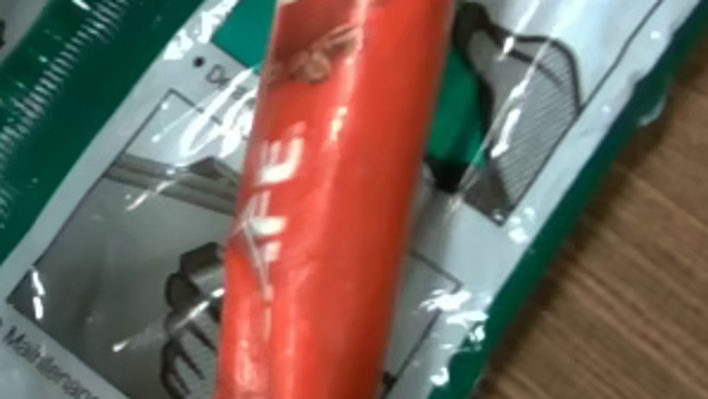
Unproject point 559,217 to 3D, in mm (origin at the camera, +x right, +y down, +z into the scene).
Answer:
(25, 2, 100)

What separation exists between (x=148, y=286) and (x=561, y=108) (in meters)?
0.058

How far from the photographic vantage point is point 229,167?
0.339ft

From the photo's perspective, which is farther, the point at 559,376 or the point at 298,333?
the point at 559,376

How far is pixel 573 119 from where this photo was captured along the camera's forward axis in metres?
0.101

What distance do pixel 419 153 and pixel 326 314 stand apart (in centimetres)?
2.2

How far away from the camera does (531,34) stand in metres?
0.103

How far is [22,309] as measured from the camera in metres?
0.100

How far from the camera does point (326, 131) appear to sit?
8.7 cm

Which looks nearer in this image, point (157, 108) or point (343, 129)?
point (343, 129)

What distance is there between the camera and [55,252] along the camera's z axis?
0.102 metres

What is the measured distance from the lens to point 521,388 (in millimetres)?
107

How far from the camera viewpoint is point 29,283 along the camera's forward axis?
101mm

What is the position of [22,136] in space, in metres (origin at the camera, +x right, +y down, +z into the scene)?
(-0.048, -0.009, 0.107)

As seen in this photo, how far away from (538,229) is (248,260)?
0.037 meters

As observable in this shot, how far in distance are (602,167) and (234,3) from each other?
0.055m

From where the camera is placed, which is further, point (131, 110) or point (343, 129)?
point (131, 110)

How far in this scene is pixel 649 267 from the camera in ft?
0.363

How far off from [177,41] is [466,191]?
1.82 inches

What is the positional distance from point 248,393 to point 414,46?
0.142 ft

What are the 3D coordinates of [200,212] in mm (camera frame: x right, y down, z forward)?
(-21, 2, 102)
